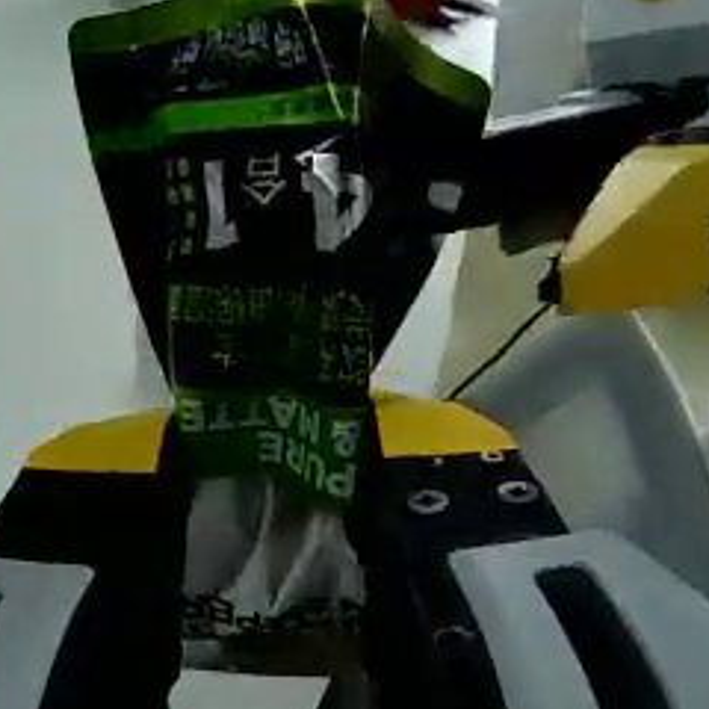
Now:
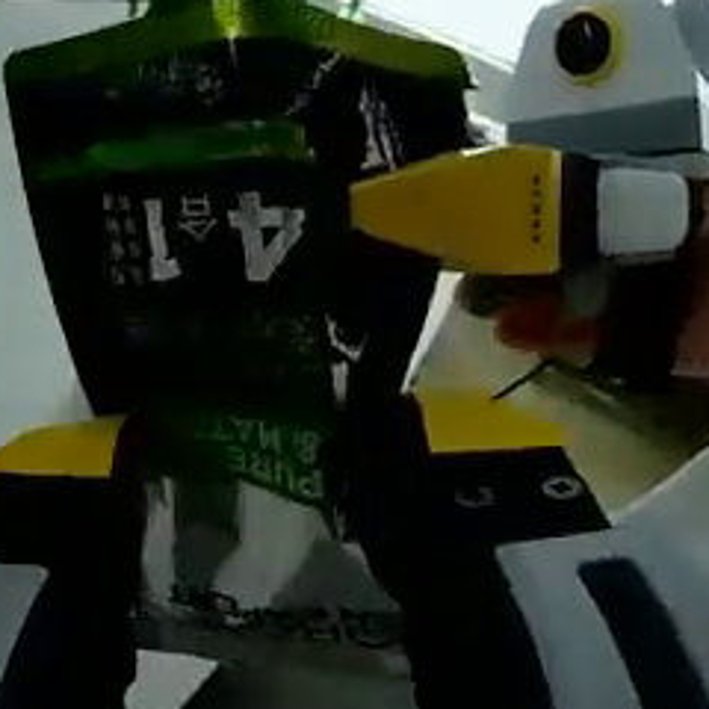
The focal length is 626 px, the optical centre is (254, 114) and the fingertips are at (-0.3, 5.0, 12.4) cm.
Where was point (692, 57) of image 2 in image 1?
out of view
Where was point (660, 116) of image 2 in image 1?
out of view
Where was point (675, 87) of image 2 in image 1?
out of view
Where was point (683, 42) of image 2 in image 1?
out of view
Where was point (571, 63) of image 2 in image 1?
out of view
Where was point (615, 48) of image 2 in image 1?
out of view
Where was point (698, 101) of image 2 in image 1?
out of view
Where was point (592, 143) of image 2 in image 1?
[671, 66]
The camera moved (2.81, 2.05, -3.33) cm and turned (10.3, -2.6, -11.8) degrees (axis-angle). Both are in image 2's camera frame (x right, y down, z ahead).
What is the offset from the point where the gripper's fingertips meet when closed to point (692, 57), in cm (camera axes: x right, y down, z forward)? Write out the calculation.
Match in image 1: out of view, so can't triangulate
Depth by eye ≈ 17.3 cm
Right of the camera ≈ 14.8 cm
Down from the camera ≈ -1.9 cm
From the fingertips = (right, down, depth) - fingertips = (14.8, -1.9, 17.3) - (-0.3, 5.0, 12.4) = (15.1, -6.9, 4.9) cm
Between the fingers? no
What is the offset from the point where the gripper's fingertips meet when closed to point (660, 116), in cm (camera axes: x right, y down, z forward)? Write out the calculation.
Match in image 1: out of view, so can't triangulate
Depth by eye ≈ 17.5 cm
Right of the camera ≈ 13.4 cm
Down from the camera ≈ 0.1 cm
From the fingertips = (right, down, depth) - fingertips = (13.4, 0.1, 17.5) - (-0.3, 5.0, 12.4) = (13.7, -4.9, 5.1) cm
Between the fingers? no
